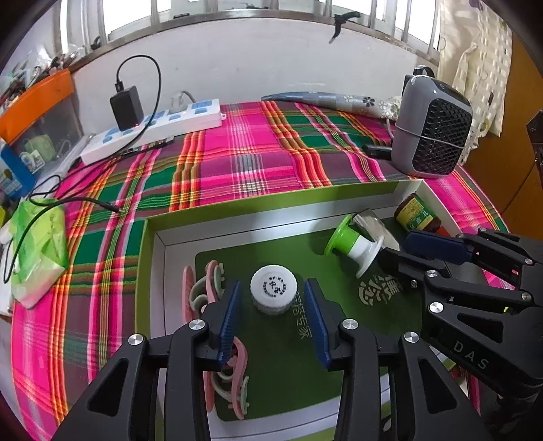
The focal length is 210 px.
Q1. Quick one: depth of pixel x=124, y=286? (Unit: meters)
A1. The distance between the lens and pixel x=124, y=286 is 0.129 m.

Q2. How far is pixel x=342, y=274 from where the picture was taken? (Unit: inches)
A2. Seen from the camera, pixel x=342, y=274 lies at a depth of 5.5 in.

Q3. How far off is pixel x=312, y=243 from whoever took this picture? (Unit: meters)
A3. The estimated depth of pixel x=312, y=243 from the camera is 0.154 m.

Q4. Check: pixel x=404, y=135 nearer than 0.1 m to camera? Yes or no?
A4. no

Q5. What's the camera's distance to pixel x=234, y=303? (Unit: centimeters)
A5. Along the camera's viewing axis, pixel x=234, y=303 is 9.8 cm out.

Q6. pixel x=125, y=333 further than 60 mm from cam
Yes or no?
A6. yes

